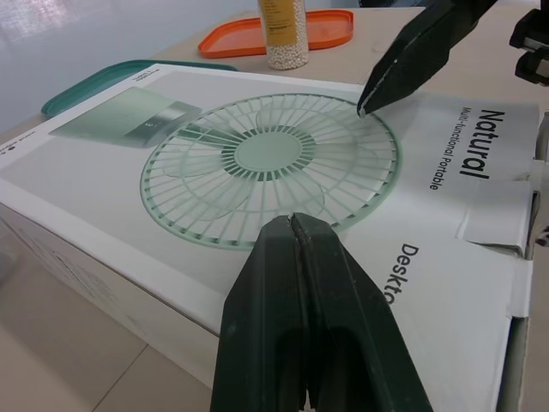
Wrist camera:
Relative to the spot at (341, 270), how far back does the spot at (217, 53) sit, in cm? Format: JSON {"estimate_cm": 38.1}
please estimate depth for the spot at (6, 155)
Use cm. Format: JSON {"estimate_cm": 16.8}
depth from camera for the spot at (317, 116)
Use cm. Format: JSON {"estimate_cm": 15.9}
